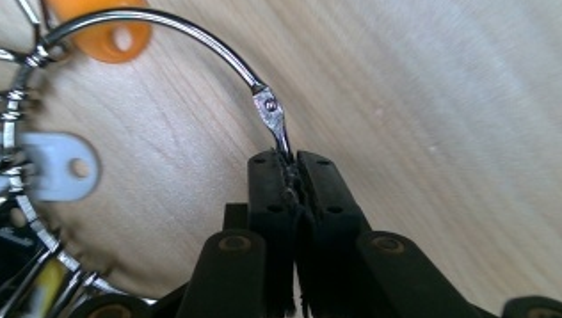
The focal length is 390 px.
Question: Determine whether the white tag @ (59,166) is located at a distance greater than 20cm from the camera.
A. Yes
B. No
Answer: B.

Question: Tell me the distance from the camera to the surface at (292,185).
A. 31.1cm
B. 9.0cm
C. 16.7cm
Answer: B.

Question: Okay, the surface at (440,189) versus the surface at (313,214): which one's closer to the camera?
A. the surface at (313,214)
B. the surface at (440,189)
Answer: A.

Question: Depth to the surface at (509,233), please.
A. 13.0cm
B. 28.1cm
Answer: A.

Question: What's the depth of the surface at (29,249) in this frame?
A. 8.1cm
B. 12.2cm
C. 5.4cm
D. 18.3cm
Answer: B.

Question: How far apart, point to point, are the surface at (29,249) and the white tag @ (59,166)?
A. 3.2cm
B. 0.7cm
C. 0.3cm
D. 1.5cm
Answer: A.

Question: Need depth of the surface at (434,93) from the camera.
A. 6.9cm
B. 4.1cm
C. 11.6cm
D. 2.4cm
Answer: C.

